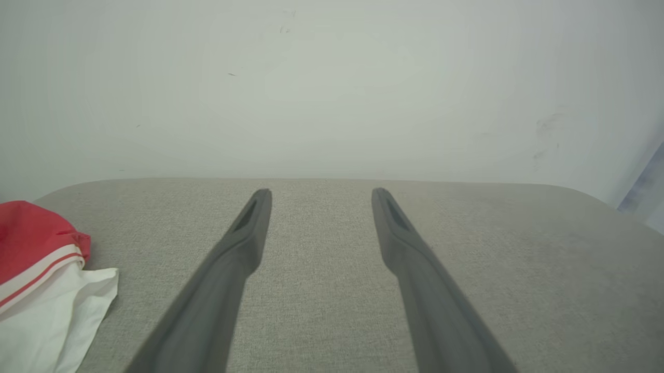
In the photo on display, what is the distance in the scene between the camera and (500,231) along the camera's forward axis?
36.5 centimetres

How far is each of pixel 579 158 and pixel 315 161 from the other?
835 millimetres

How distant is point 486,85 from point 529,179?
366mm

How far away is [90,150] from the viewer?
0.554 metres

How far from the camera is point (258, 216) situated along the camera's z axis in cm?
8.7

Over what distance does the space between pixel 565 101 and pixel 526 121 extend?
0.124 metres

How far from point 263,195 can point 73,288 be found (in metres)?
0.241

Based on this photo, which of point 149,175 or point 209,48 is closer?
point 209,48

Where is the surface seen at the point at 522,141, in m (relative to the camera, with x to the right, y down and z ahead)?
(0.548, -0.106, 0.706)

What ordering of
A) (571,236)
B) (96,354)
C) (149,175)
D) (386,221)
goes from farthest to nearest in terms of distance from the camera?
1. (149,175)
2. (571,236)
3. (96,354)
4. (386,221)

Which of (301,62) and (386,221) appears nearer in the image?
(386,221)

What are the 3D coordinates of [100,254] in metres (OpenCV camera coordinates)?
(-0.249, 0.083, 0.265)

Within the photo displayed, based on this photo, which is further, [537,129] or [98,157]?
[537,129]

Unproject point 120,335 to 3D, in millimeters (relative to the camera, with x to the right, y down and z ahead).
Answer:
(-169, 127, 195)

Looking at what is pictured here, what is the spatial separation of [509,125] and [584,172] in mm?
392

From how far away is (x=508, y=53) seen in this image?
591 mm

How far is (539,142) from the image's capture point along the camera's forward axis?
0.718 metres

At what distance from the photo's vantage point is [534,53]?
0.599 metres

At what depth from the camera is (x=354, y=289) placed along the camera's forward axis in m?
0.253

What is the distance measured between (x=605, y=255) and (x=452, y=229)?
0.743ft

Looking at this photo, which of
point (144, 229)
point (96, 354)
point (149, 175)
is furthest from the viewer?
point (149, 175)

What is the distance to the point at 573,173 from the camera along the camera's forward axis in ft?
2.593

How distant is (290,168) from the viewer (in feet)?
2.102
